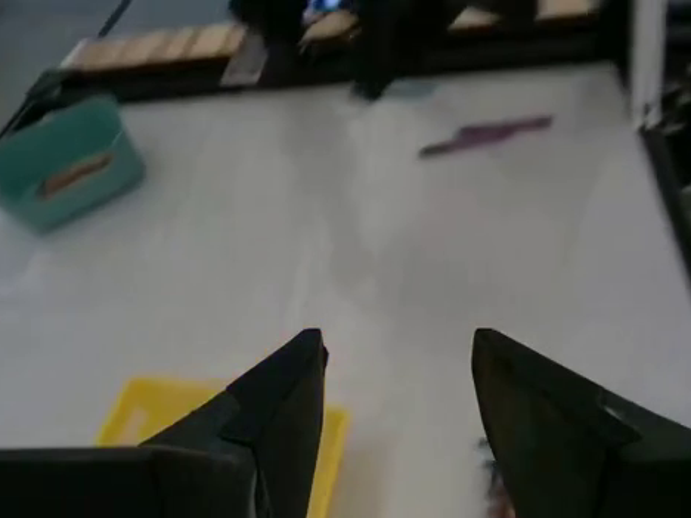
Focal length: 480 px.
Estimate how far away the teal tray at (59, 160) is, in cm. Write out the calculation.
Real size ≈ 11.3 cm
Edge pixels: (32, 124), (80, 215)
Size in pixels = sqrt((80 - 32)^2 + (215 - 124)^2) = 103 px
Distance from the camera = focal length * real size / size in pixels = 480 * 11.3 / 103 = 52.7 cm
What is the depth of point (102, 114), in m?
0.520
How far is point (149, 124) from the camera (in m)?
0.619
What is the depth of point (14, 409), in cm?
38.4
